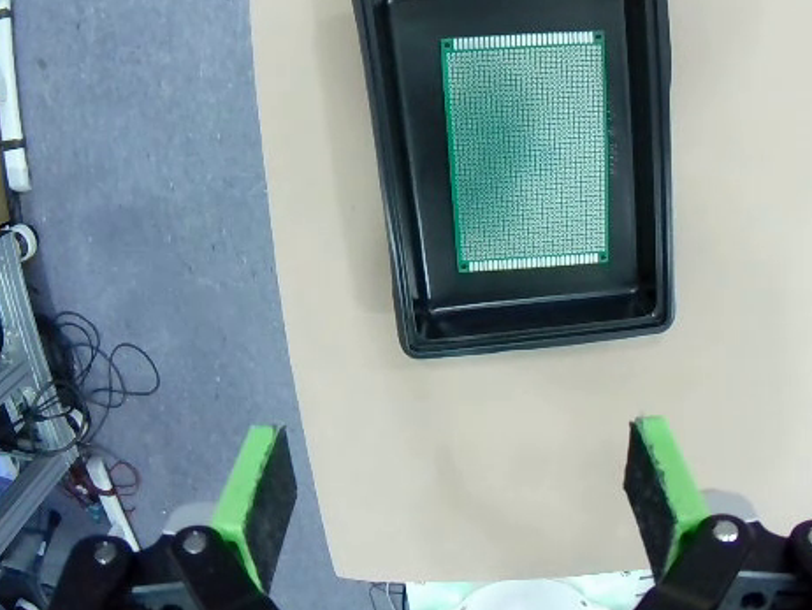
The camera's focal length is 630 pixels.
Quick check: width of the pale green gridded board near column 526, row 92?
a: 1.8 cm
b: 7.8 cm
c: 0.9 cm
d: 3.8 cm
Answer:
b
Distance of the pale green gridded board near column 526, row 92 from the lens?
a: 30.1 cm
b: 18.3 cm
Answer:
a
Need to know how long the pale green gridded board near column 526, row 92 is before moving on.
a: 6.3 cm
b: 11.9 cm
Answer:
b
